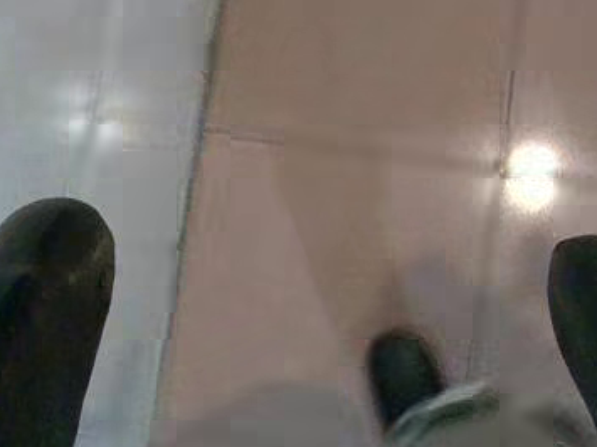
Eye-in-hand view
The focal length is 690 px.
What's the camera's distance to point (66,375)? 8.4 cm.
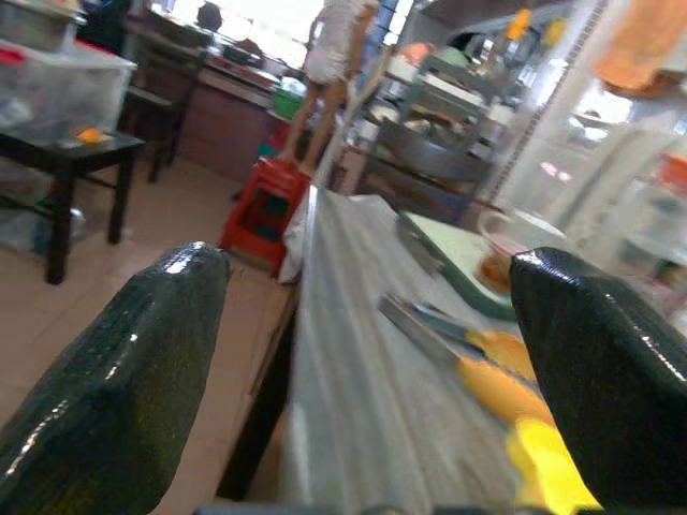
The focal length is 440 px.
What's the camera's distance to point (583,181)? 110.6 cm.
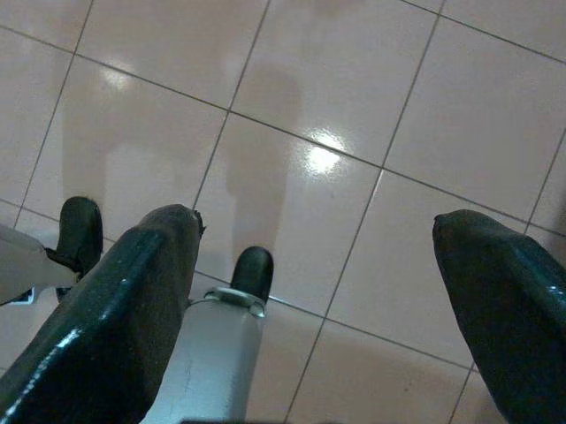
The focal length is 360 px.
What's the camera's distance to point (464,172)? 63.8 cm.
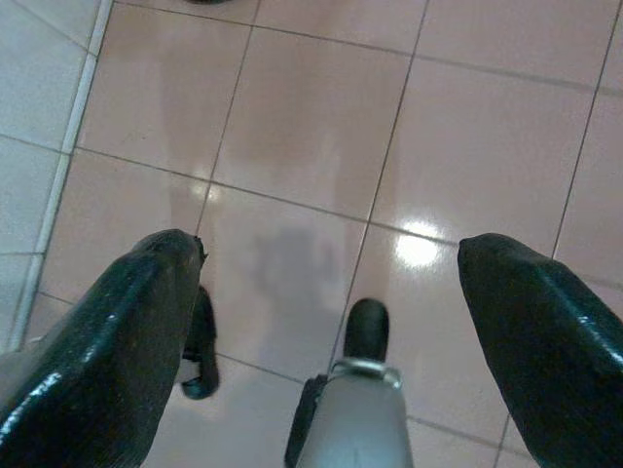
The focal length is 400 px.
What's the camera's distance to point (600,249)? 60.1 cm.
